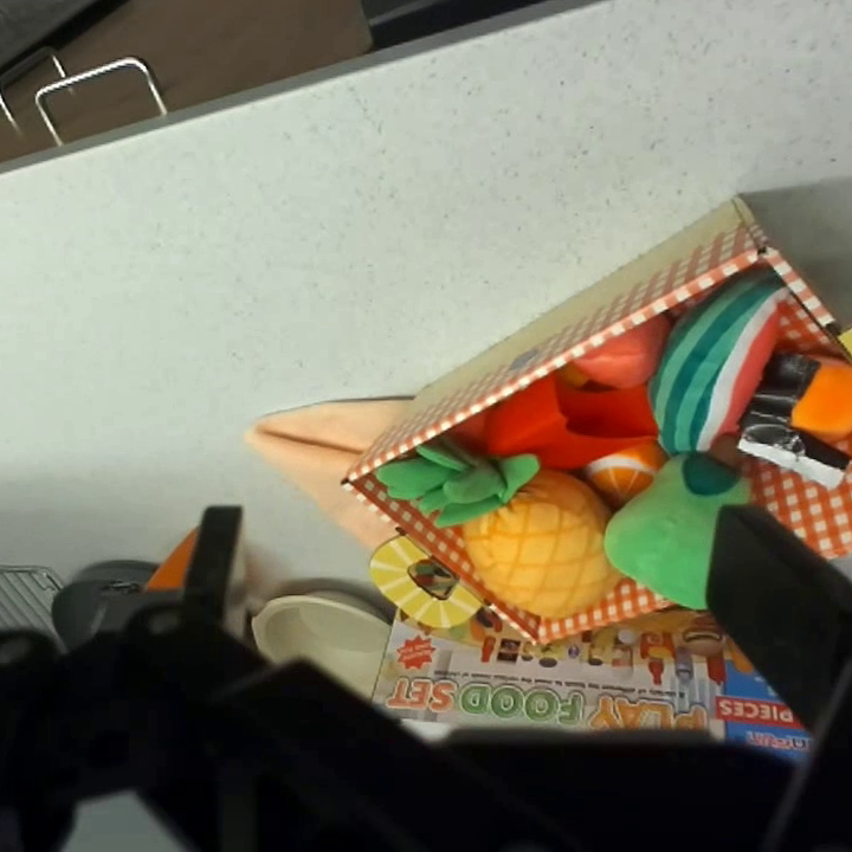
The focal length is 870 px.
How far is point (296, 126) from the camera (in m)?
0.494
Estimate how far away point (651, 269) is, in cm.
43.8
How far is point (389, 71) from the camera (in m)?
0.456
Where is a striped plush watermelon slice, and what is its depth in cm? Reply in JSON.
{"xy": [708, 360], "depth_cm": 43.9}
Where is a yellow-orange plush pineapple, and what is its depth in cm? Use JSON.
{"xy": [542, 544], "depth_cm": 49.8}
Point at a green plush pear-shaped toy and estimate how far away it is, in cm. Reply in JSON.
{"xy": [662, 525], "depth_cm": 46.4}
